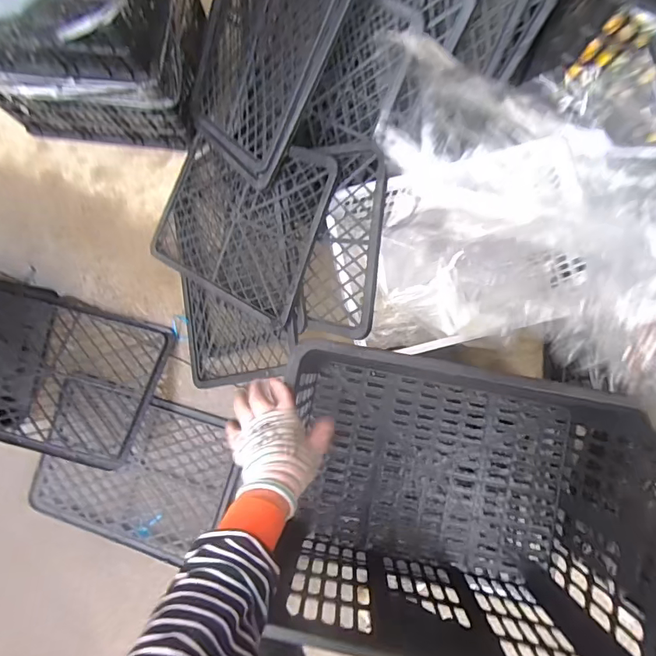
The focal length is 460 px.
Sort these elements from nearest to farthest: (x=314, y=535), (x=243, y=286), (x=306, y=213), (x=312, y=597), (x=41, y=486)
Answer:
(x=312, y=597) < (x=314, y=535) < (x=306, y=213) < (x=243, y=286) < (x=41, y=486)

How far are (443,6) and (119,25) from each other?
23.08 inches

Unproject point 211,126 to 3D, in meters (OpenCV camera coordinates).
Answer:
(-0.268, -0.462, 1.063)

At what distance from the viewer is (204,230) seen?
1120 mm

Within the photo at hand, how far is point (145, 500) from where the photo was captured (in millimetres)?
1130

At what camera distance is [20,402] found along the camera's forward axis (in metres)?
1.074

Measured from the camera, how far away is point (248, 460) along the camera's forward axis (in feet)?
1.645

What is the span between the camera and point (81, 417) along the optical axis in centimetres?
110.3

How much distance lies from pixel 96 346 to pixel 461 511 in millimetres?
886

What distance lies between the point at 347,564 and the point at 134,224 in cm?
93.9

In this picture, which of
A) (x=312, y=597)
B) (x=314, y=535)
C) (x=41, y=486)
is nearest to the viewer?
(x=312, y=597)

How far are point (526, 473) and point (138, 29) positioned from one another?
105.7 cm

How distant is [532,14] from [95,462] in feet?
4.082

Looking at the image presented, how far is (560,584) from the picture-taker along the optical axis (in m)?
0.760

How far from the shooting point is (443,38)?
34.85 inches

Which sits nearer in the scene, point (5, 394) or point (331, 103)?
point (331, 103)

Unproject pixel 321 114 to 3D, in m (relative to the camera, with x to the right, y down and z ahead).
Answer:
(-0.015, -0.468, 1.016)

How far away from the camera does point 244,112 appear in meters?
0.998

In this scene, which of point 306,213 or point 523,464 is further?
point 306,213

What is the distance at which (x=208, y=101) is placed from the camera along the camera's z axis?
106.5 centimetres

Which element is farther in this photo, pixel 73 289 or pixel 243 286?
pixel 73 289

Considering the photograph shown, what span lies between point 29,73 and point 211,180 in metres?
0.403

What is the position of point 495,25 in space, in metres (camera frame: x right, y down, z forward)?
(0.317, -0.573, 0.876)
